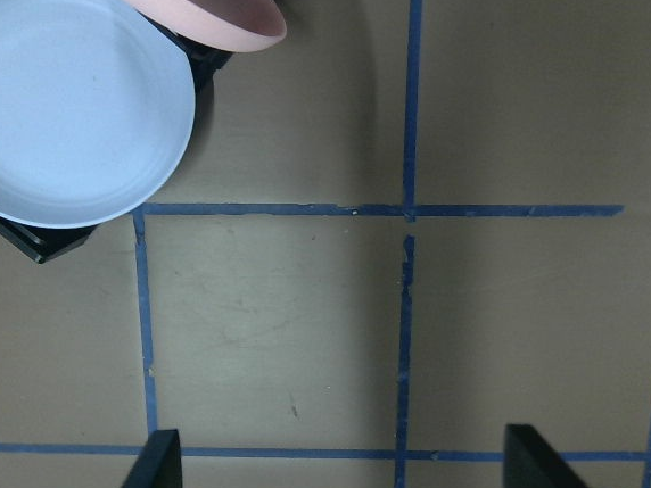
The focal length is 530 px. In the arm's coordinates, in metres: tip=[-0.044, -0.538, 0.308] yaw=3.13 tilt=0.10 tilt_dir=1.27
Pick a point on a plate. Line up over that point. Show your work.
Plate: pixel (62, 98)
Going straight down, the gripper lands at: (321, 244)
Error right in the image: about -0.209 m
Error up in the image: about 0.126 m
Image right, in the arm's axes = (cos(yaw), sin(yaw)) = (cos(3.13), sin(3.13)) = (-1.000, 0.012)
Image up, in the arm's axes = (-sin(yaw), cos(yaw)) = (-0.012, -1.000)
Move = error right * image right + error up * image up = -0.209 * (-1.000, 0.012) + 0.126 * (-0.012, -1.000) = (0.207, -0.129) m
Goal = tip + move = (-0.044, -0.538) + (0.207, -0.129) = (0.163, -0.667) m
Distance to move = sqrt(0.207^2 + (-0.129)^2) = 0.244 m
Lined up to begin with (within 0.02 m)? 0.244 >= 0.02, so no
